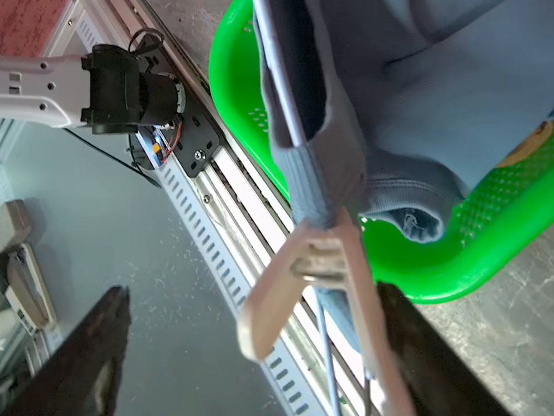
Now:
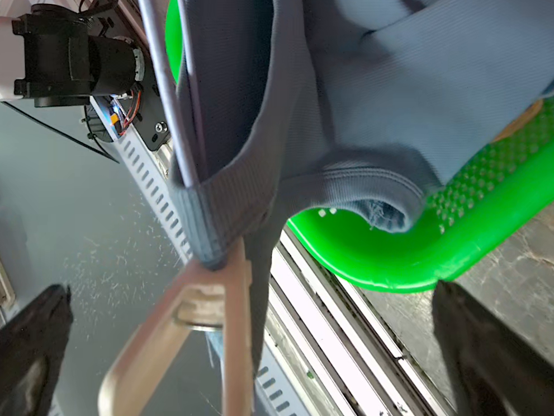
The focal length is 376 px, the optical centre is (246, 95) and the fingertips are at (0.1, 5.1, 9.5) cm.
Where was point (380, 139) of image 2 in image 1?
[405, 157]
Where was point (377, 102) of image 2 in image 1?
[403, 121]
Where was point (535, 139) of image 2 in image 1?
[547, 157]
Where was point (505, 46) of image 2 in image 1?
[513, 72]
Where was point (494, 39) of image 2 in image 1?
[504, 67]
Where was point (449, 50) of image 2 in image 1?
[464, 76]
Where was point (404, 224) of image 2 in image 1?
[436, 232]
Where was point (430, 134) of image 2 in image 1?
[453, 149]
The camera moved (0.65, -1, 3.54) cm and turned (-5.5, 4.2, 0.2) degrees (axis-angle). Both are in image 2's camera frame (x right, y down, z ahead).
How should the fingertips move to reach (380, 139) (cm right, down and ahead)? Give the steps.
Same point in image 1: (405, 157)
Lens distortion: small, but non-square pixels can throw off triangulation
Depth ≈ 24.7 cm
Right of the camera ≈ 8.8 cm
Down from the camera ≈ 2.7 cm
Offset = (right, down, depth) - fingertips = (8.8, 2.7, 24.7) - (0.1, 5.1, 9.5) = (8.7, -2.4, 15.2) cm
Would closing now pinch that exact spot? no
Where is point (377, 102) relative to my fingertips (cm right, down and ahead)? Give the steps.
Same point in image 1: (403, 121)
Lens distortion: small, but non-square pixels can throw off triangulation
Depth ≈ 23.9 cm
Right of the camera = (x - centre x) × depth / focal length = (377 - 246) × 23.9 / 376 = 8.3 cm
Down from the camera = (y - centre y) × depth / focal length = (102 - 95) × 23.9 / 376 = 0.4 cm
Offset = (right, down, depth) - fingertips = (8.3, 0.4, 23.9) - (0.1, 5.1, 9.5) = (8.2, -4.7, 14.4) cm
Would closing now pinch that exact spot? no
